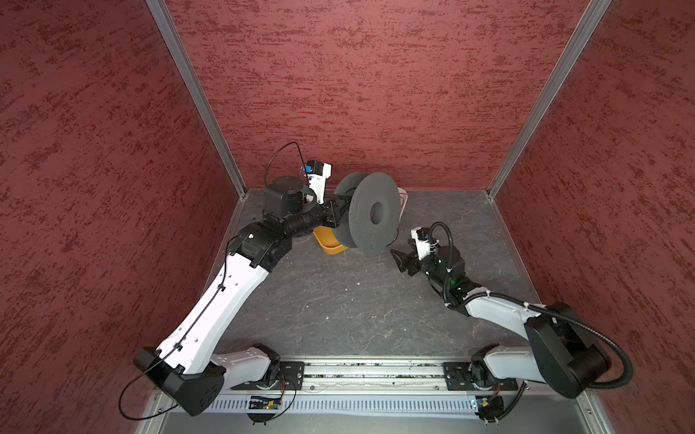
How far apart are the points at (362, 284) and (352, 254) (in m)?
0.129
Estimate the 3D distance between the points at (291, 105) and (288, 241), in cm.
64.4
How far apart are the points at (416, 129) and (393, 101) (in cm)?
14.5
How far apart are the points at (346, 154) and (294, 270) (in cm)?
51.5
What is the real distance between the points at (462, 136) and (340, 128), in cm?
48.6
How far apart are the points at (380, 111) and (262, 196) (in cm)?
65.8
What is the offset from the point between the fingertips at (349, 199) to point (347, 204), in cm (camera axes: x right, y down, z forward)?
-0.5, 1.5, -1.5
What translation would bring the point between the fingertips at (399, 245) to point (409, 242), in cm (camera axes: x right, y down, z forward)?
3.5, -0.9, 1.4
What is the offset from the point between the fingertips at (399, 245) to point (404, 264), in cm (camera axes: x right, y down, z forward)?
0.1, 4.8, -8.6
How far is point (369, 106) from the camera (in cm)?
94.0
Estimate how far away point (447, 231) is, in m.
0.616
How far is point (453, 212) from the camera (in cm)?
116.2
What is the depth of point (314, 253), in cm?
102.8
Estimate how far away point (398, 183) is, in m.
1.245
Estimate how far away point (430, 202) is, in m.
1.201
